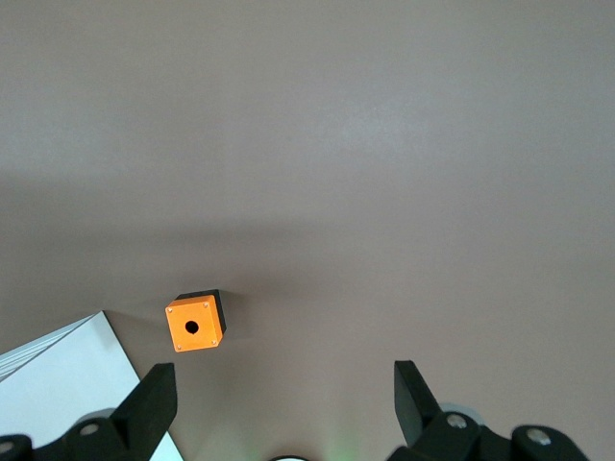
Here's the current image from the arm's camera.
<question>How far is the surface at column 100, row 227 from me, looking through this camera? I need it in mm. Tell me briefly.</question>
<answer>Roughly 630 millimeters.</answer>
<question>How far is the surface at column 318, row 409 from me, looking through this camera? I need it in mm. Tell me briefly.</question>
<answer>Roughly 686 millimeters.</answer>
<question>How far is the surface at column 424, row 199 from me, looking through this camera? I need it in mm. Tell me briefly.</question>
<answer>Roughly 616 millimeters.</answer>
